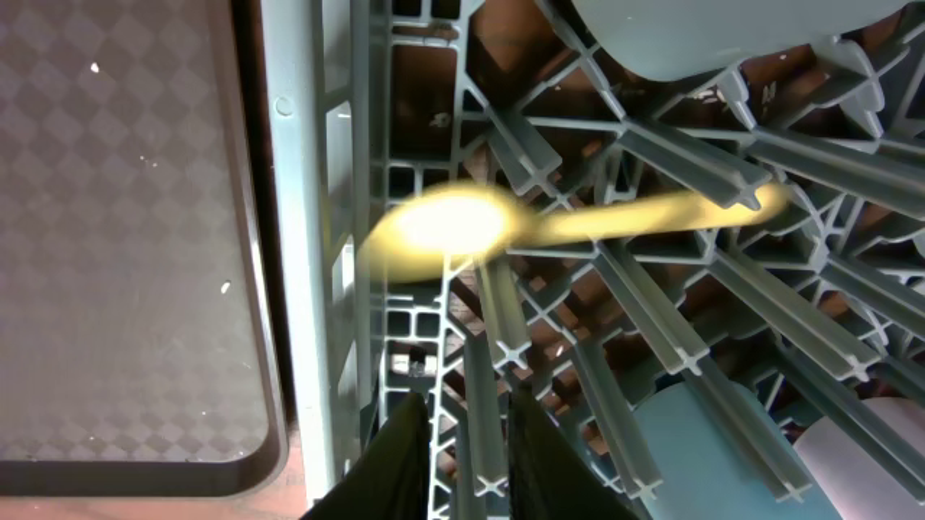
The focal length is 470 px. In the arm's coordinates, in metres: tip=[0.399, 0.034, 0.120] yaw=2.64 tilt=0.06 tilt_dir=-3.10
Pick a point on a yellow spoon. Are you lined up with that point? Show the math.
Yellow spoon: at (467, 218)
Going straight down, the gripper lands at: (446, 264)
Error right in the picture ≈ 0.007 m
Error up in the picture ≈ 0.017 m
Picture right, in the arm's axes = (cos(yaw), sin(yaw)) = (cos(2.64), sin(2.64)) = (-0.877, 0.481)
Picture up, in the arm's axes = (-sin(yaw), cos(yaw)) = (-0.481, -0.877)
Move = error right × picture right + error up × picture up = 0.007 × (-0.877, 0.481) + 0.017 × (-0.481, -0.877) = (-0.014, -0.012) m
Target = tip + move = (0.399, 0.034) + (-0.014, -0.012) = (0.385, 0.022) m
Length of the move = √((-0.014)² + (-0.012)²) = 0.018 m
Lined up (within 0.02 m)? 0.018 < 0.02, so yes
